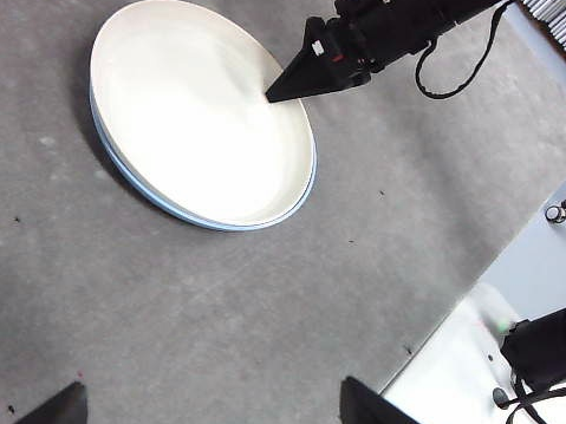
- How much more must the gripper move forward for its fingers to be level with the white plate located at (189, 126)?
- ~35.7 cm
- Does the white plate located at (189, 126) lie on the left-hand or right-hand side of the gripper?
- left
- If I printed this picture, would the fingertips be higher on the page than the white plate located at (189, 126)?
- no
